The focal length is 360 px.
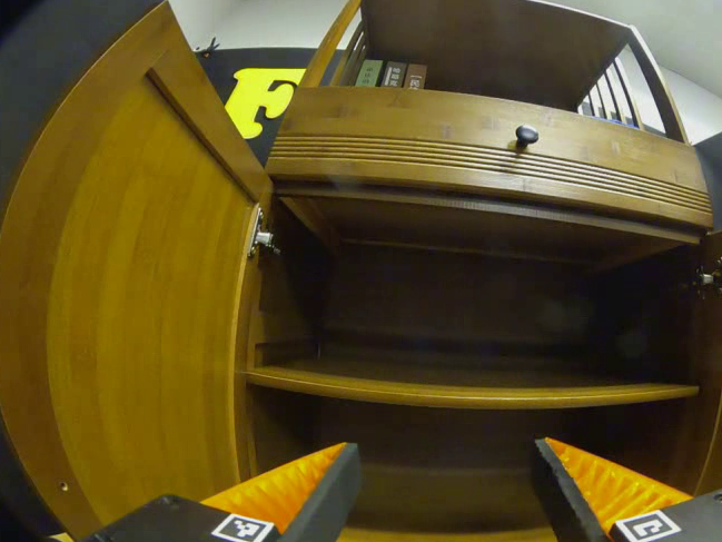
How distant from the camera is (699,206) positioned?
292mm

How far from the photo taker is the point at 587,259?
543 millimetres

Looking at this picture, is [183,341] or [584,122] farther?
[584,122]

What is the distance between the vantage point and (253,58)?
995mm

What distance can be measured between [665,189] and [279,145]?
1.541 feet

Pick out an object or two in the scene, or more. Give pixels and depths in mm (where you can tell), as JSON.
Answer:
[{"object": "shelf", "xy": [468, 386]}, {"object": "wooden shoe cabinet", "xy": [491, 173], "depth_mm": 339}, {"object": "dark knob", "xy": [525, 136], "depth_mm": 330}]

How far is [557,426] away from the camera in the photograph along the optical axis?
58.6cm

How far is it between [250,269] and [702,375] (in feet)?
1.793

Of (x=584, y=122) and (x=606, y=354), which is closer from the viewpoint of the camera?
(x=584, y=122)

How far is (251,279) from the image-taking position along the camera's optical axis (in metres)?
0.349

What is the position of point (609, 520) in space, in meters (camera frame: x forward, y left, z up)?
(0.060, -0.066, -0.085)

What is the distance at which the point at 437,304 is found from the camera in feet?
2.142

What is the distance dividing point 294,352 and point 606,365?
0.560 metres

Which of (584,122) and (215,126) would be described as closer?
(215,126)

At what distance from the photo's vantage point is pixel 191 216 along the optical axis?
0.232 metres

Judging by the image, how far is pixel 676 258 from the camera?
0.354 m

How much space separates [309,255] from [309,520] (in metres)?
0.472

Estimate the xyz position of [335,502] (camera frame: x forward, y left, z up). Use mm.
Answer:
(113, 16, -102)
